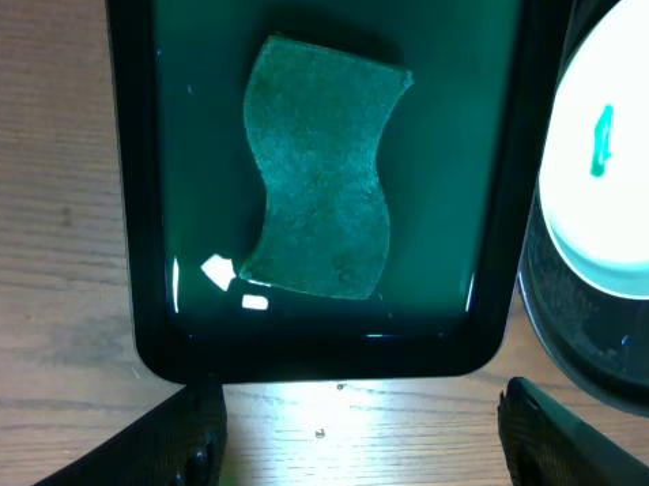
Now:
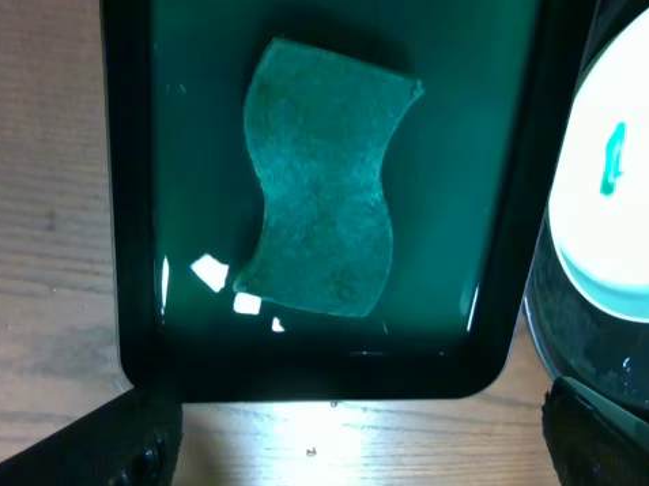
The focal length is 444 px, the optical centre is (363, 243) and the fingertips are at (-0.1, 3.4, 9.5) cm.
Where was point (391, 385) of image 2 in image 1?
[393, 367]
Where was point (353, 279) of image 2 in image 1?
[353, 263]
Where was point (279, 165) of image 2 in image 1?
[279, 156]
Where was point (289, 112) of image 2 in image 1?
[285, 106]
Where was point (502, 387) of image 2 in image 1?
[504, 367]
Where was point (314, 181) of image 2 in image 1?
[312, 170]
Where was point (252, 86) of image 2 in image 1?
[250, 83]
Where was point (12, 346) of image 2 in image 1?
[34, 337]
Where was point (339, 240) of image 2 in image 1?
[338, 226]
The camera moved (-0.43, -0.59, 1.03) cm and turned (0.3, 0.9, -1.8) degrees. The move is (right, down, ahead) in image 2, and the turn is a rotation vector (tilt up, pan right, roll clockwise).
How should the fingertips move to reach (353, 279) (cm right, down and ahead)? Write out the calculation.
In image 1: (353, 263)
Lens distortion: small
Without the rotation = (353, 263) rotated by (-0.3, -0.9, 1.8) degrees = (345, 265)
Parallax in y = 265 - 279 = -14 px
Pixels from centre = 265 - 243 = 22 px
Depth = (focal length * move down - pixels from centre * move ahead) / parallax = (444 * (-0.59) - 22 * 1.03) / (-14) = (-261.96 - 22.66) / (-14) = -284.62 / (-14) = 20.3 cm
Right of the camera = (x - centre x) * depth / focal length = (353 - 363) * 20.3 / 444 = -0.5 cm
Down from the camera = (y - centre y) * depth / focal length = (279 - 243) * 20.3 / 444 = 1.6 cm
Offset = (right, down, depth) - fingertips = (-0.5, 1.6, 20.3) - (-0.1, 3.4, 9.5) = (-0.4, -1.8, 10.8) cm
If I closed now, would that point be between the fingertips? no
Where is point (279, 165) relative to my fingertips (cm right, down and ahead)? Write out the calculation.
In image 1: (279, 156)
Lens distortion: small, but there's too little parallax to triangulate reliably
Depth ~ 19.0 cm
Right of the camera = (x - centre x) * depth / focal length = (279 - 363) * 19.0 / 444 = -3.6 cm
Down from the camera = (y - centre y) * depth / focal length = (165 - 243) * 19.0 / 444 = -3.3 cm
Offset = (right, down, depth) - fingertips = (-3.6, -3.3, 19.0) - (-0.1, 3.4, 9.5) = (-3.5, -6.7, 9.5) cm
If I closed now, would that point be between the fingertips? no
